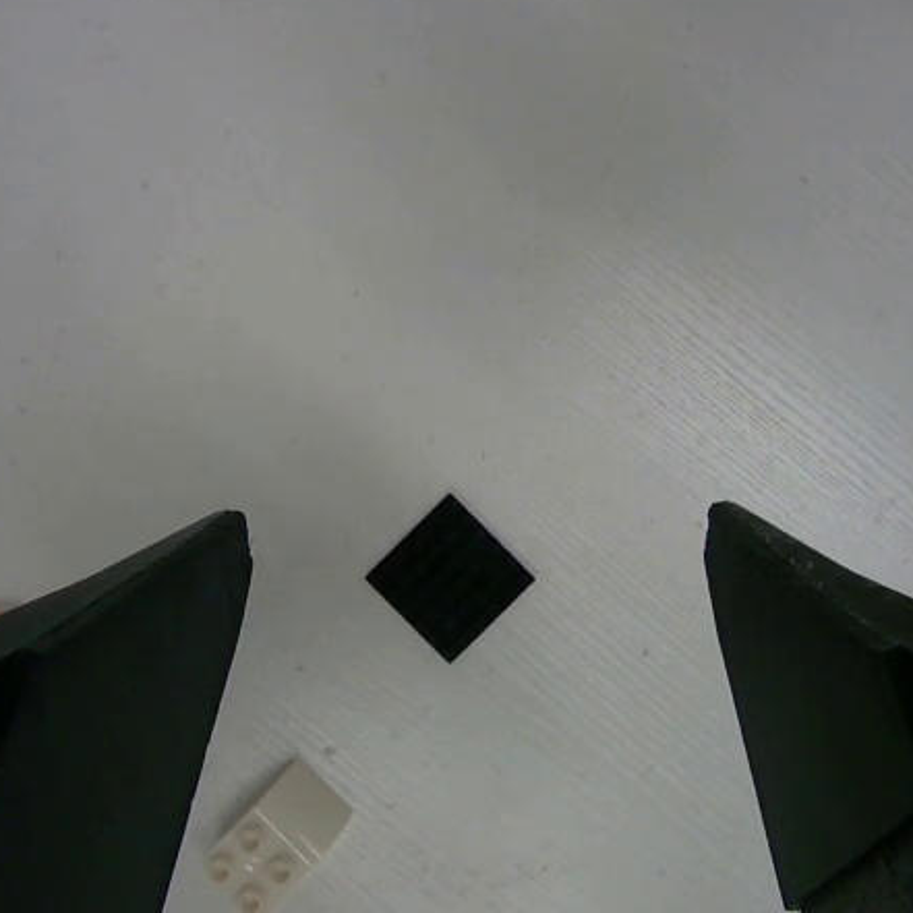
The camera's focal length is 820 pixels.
If a tool sweeps the cream brick at pixel column 278, row 839 leftward in the camera image, does the cream brick at pixel column 278, row 839 get closer to the flat black square?
1) no
2) yes
-> 1
If the photo is flipped horizontally, on which side of the cream brick at pixel column 278, row 839 would the flat black square appear: right or left?
1) left
2) right
-> 1
